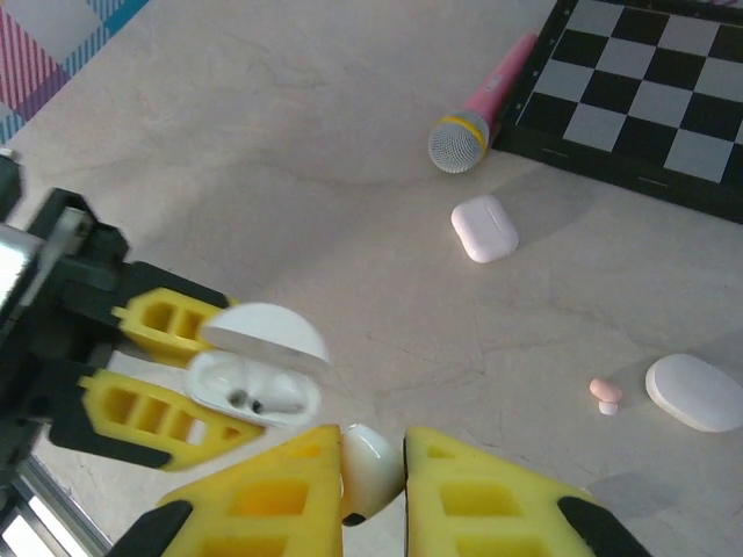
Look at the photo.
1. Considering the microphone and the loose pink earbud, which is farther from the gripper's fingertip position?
the microphone
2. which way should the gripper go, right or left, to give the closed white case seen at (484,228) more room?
left
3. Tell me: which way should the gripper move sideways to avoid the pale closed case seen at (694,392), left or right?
left
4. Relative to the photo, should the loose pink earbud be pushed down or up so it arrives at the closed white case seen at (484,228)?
up
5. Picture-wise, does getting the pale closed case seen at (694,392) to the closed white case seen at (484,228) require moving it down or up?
up
